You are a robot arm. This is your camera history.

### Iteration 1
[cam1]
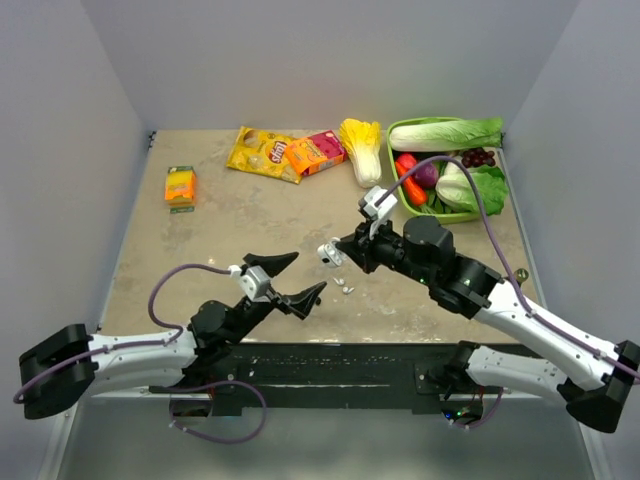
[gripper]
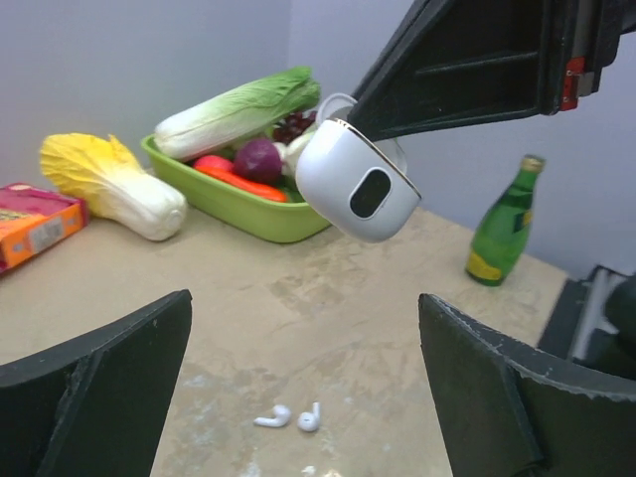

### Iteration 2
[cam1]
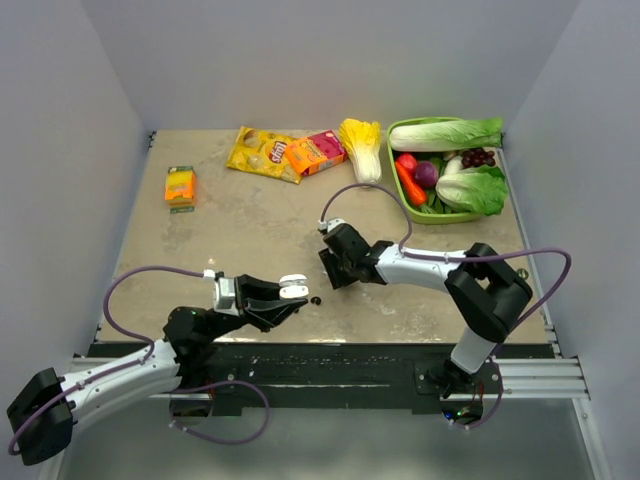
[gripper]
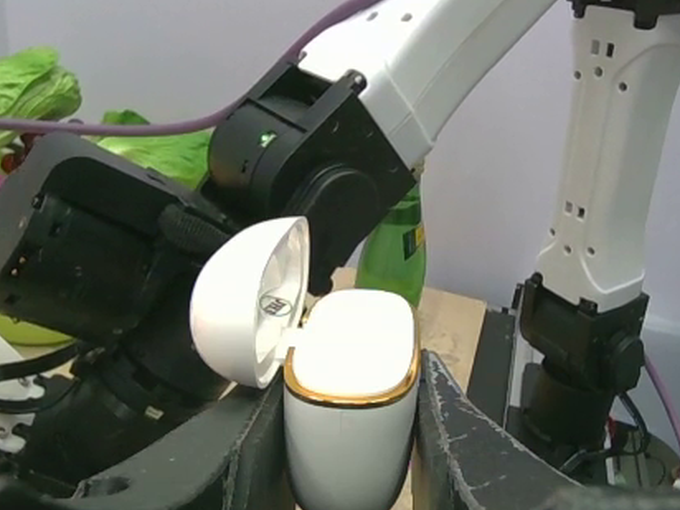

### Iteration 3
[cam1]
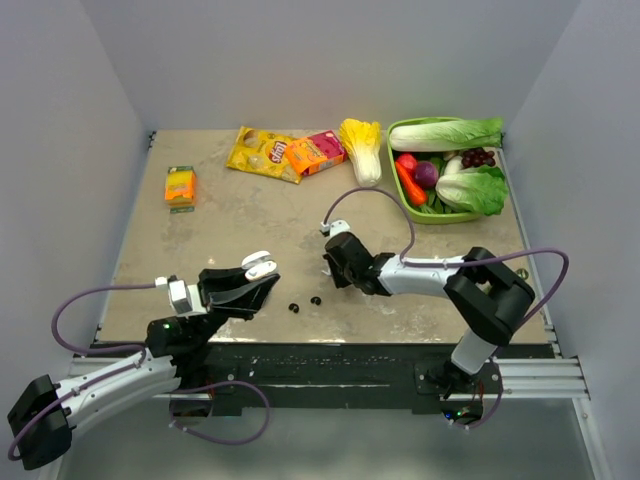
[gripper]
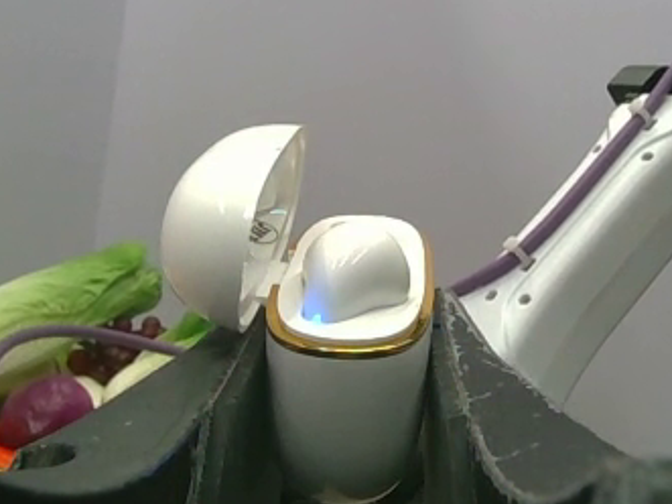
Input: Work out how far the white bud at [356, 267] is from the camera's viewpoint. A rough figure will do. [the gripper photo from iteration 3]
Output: The camera is separated from the white bud at [356, 267] by 0.11 metres.
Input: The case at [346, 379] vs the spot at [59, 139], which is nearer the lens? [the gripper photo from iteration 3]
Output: The nearer to the camera, of the case at [346, 379] and the spot at [59, 139], is the case at [346, 379].
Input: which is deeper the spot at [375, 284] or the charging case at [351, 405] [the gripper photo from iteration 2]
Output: Depth comparison of the spot at [375, 284] and the charging case at [351, 405]: the farther is the spot at [375, 284].
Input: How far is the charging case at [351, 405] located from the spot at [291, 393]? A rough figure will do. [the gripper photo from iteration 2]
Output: The estimated distance from the spot at [291, 393] to the charging case at [351, 405] is 0.01 metres.
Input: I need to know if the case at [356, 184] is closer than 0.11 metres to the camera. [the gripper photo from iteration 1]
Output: No
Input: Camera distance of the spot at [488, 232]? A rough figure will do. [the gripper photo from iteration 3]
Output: The spot at [488, 232] lies at roughly 0.83 metres from the camera.
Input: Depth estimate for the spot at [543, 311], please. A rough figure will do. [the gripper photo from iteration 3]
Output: The range from the camera to the spot at [543, 311] is 0.35 metres.
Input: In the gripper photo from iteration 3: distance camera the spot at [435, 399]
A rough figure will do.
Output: Looking through the camera, the spot at [435, 399] is about 0.10 metres away.
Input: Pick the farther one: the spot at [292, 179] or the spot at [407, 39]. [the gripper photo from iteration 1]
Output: For the spot at [292, 179] versus the spot at [407, 39], the deeper object is the spot at [292, 179].
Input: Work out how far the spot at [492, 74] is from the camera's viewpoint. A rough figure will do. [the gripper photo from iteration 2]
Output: The distance between the camera and the spot at [492, 74] comes out to 0.72 metres.
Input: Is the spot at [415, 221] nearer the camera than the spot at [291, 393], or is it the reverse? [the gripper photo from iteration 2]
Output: In the depth comparison of the spot at [415, 221] and the spot at [291, 393], the closer one is the spot at [291, 393].
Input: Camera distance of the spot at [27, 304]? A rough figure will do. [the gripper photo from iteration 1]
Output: Measured from the camera, the spot at [27, 304] is 0.41 metres away.
